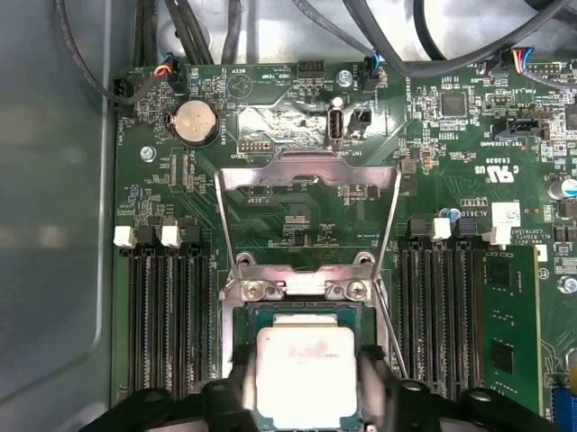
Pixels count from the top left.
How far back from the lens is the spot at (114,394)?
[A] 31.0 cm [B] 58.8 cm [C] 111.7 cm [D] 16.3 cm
D
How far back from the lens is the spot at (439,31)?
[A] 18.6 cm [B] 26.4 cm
A
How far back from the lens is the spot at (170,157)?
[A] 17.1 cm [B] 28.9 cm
A
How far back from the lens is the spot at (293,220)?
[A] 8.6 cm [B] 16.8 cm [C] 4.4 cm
B
